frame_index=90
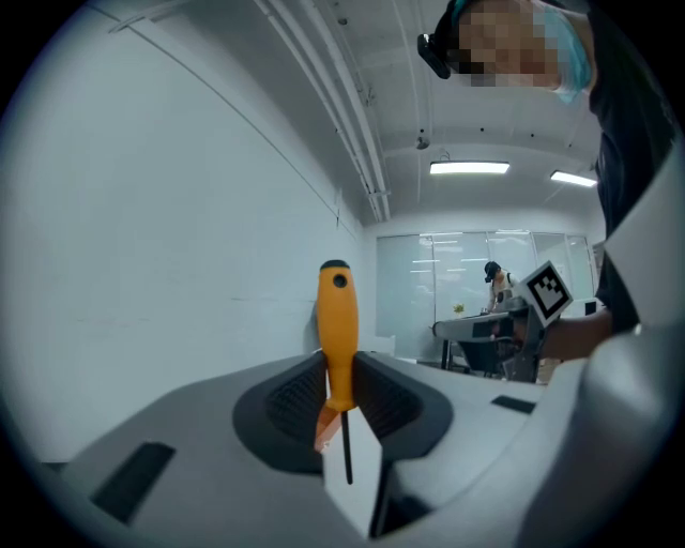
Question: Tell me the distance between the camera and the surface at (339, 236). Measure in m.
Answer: 2.13

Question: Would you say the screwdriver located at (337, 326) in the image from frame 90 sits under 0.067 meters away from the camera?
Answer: no

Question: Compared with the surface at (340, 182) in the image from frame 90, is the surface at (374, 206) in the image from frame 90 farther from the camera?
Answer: yes

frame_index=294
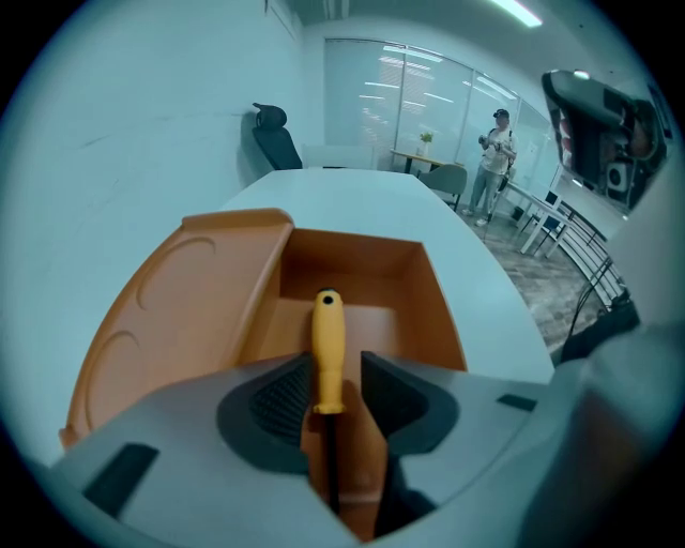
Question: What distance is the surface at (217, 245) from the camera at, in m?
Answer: 0.12

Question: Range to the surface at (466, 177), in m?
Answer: 1.09

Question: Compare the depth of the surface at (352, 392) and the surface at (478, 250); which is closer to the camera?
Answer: surface at (352, 392)

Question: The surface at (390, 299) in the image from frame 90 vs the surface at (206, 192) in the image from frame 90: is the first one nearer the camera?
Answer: no

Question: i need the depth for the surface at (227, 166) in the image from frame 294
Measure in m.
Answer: 0.62

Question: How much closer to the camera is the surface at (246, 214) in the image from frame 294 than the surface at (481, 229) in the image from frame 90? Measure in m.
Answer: 2.43

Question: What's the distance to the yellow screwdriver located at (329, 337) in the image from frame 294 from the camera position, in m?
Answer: 0.11

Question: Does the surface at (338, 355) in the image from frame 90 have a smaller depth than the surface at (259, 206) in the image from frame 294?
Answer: yes

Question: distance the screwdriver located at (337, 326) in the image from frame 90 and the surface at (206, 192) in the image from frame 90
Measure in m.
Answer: 0.89

